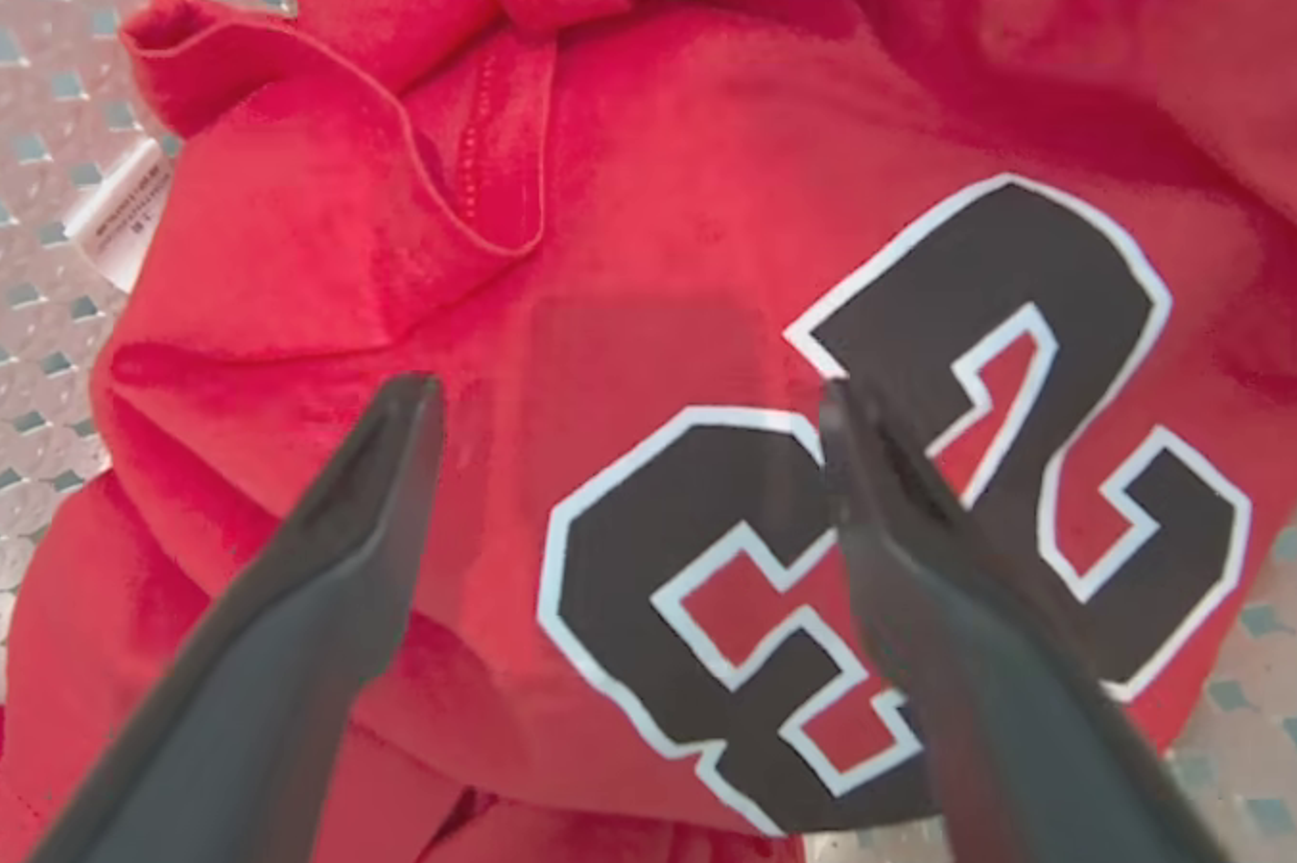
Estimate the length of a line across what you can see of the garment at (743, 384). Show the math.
Physical size: about 18.5 cm
Edge pixels: (158, 238), (1282, 519)
Apparent size = sqrt((1282 - 158)^2 + (519 - 238)^2) = 1159 px
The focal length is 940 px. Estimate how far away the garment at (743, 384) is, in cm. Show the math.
Depth = focal length * physical size / apparent size = 940 * 18.5 / 1159 = 15.0 cm
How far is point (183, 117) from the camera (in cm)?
17.1
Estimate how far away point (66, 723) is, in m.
0.161
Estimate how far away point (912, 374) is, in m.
0.132
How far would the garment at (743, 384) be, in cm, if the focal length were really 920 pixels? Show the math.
Depth = focal length * physical size / apparent size = 920 * 18.5 / 1159 = 14.7 cm
